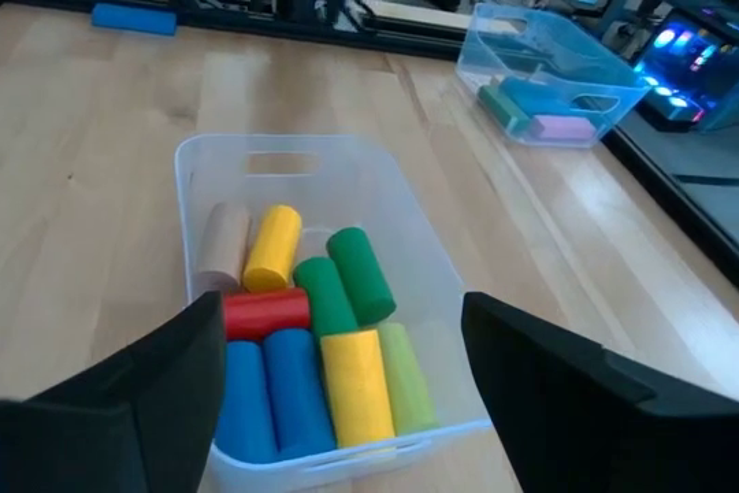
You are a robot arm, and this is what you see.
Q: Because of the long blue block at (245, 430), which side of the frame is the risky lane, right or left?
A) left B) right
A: A)
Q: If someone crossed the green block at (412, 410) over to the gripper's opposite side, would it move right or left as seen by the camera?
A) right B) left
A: B)
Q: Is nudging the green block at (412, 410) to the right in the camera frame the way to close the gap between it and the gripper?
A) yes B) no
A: B)
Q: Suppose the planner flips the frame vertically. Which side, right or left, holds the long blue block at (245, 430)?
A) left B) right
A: A)
